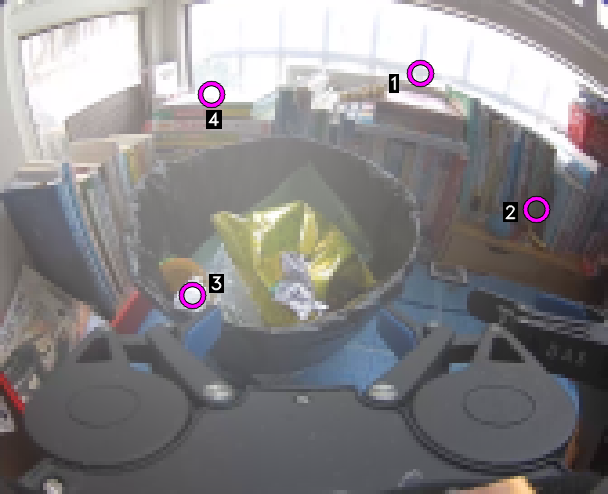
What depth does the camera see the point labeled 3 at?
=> About 22.7 centimetres
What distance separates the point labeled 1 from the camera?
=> About 58.1 centimetres
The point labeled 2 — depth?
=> About 46.1 centimetres
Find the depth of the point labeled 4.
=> About 54.4 centimetres
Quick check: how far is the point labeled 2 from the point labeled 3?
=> About 65.9 centimetres
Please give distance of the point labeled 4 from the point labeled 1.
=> About 50.5 centimetres
